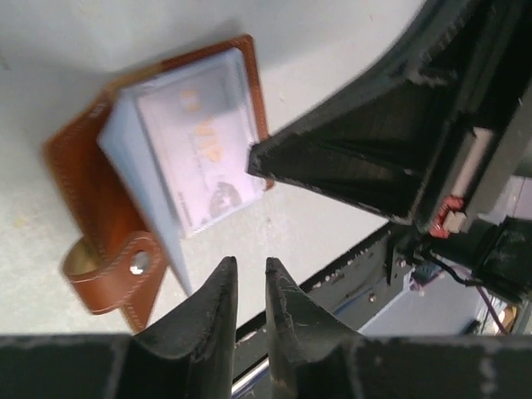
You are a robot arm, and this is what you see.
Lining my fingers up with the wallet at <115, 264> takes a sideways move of 51 millimetres to the left.
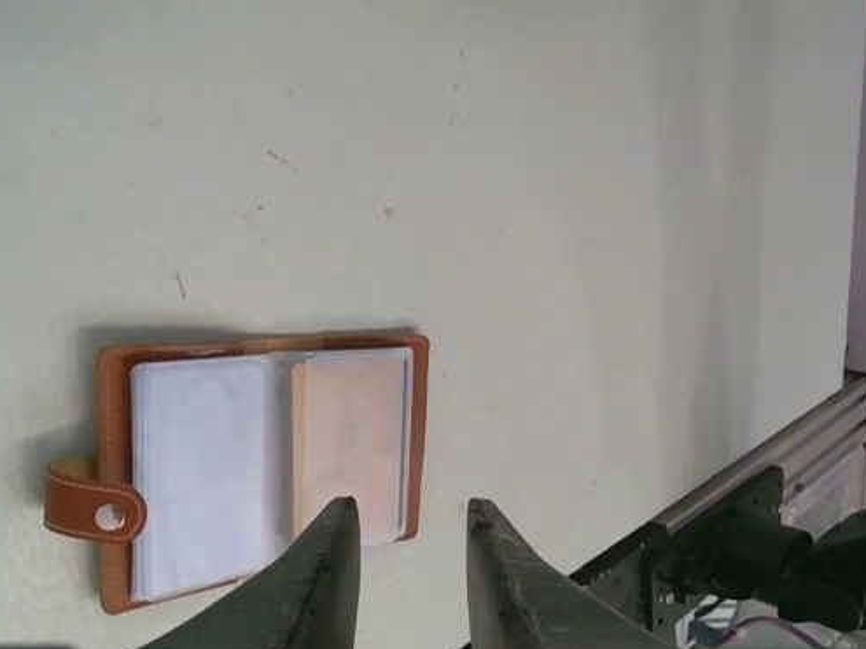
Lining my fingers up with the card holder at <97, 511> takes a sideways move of 109 millimetres to the left.
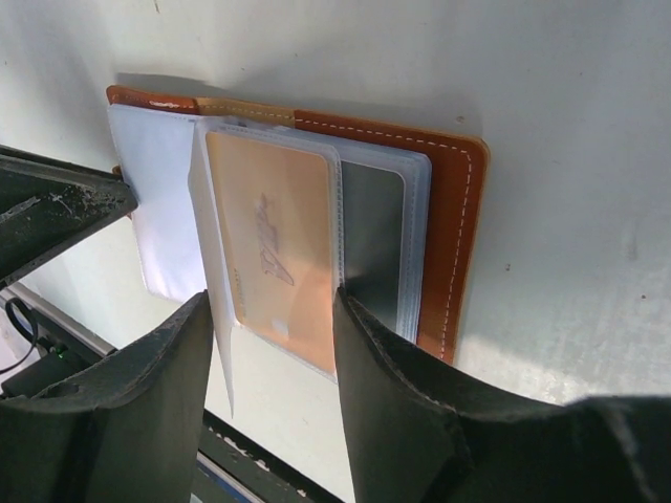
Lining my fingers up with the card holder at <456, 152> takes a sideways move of 46 millimetres to the right.
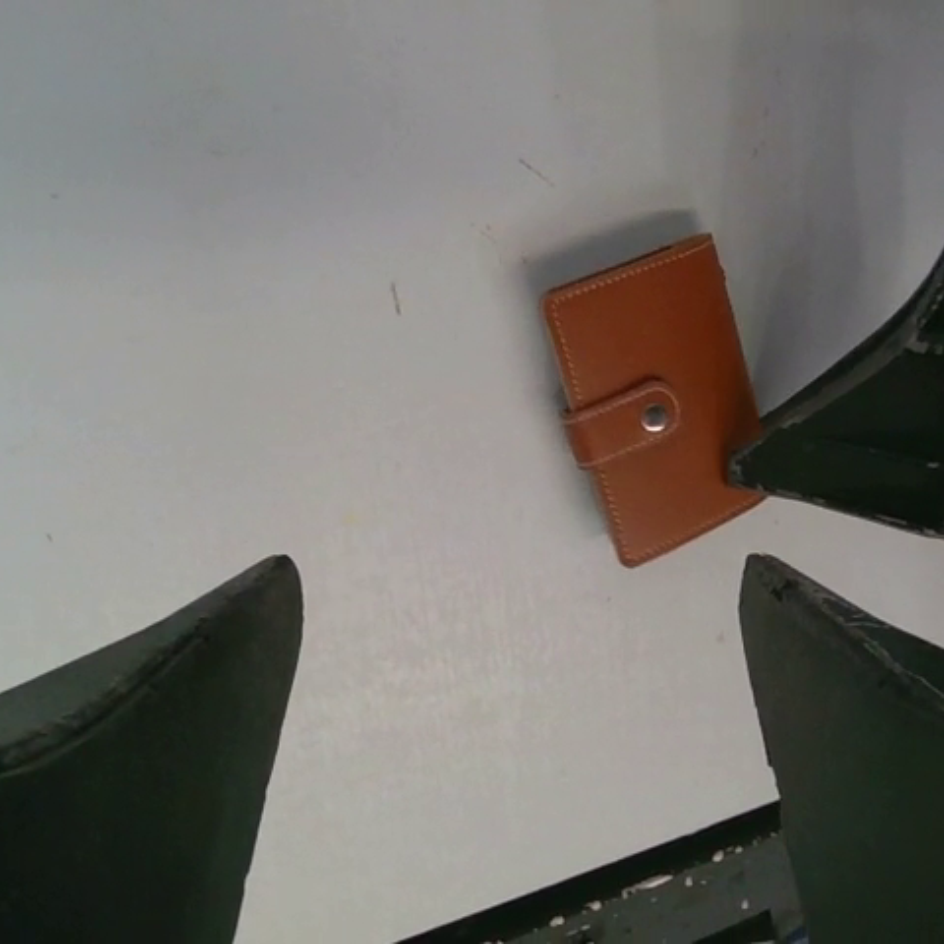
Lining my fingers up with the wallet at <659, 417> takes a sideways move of 50 millimetres to the right.
